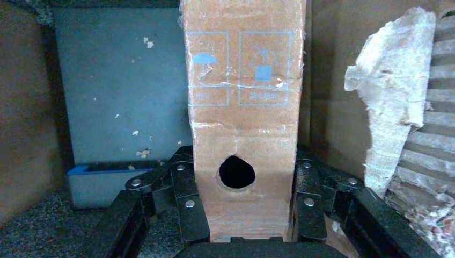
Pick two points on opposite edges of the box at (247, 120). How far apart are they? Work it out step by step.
Real span ≈ 5.0 cm
Edges: (190, 120), (297, 120)
Span in the image = 297 − 190 = 107 px
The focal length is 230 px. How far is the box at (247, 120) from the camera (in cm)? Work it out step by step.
Depth = focal length × real span ÷ span in the image = 230 × 5.0 ÷ 107 = 10.7 cm
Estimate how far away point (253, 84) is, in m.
0.104
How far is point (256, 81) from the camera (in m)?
0.104
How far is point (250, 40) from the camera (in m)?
0.099
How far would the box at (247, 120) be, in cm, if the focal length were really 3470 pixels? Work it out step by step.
Depth = focal length × real span ÷ span in the image = 3470 × 5.0 ÷ 107 = 162.1 cm
